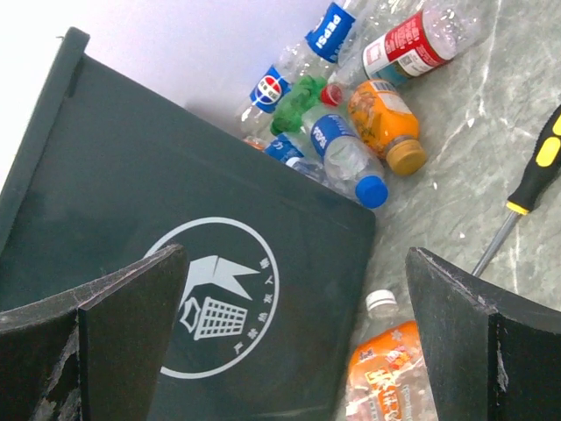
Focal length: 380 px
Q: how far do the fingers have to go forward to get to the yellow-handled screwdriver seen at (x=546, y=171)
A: 138 mm
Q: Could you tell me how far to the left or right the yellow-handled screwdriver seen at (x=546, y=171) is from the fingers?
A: right: 195 mm
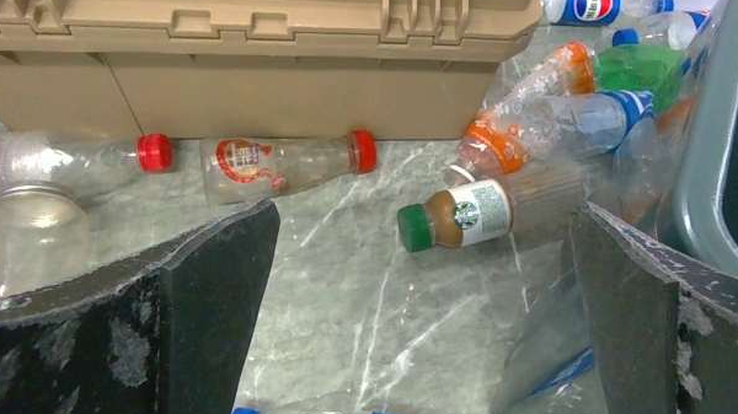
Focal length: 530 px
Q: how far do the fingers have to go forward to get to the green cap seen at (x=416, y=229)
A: 148 mm
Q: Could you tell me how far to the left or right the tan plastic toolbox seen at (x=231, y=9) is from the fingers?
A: left: 136 mm
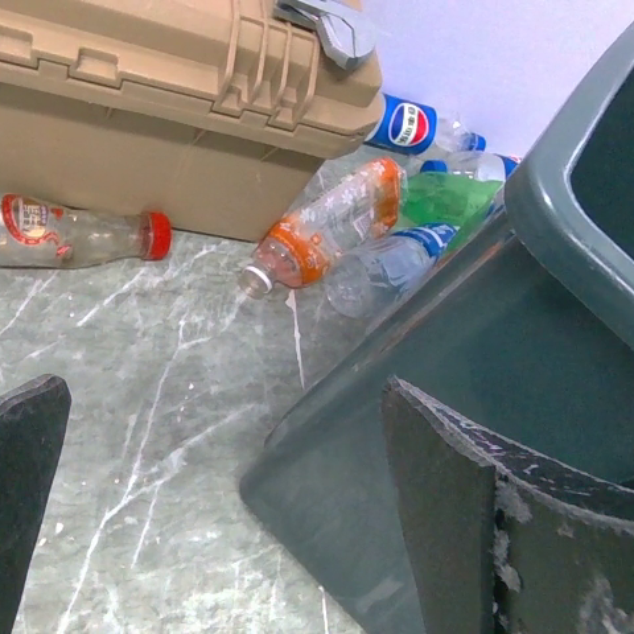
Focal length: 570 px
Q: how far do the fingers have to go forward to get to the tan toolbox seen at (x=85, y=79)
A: 251 mm
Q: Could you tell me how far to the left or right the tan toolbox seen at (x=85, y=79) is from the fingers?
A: left: 94 mm
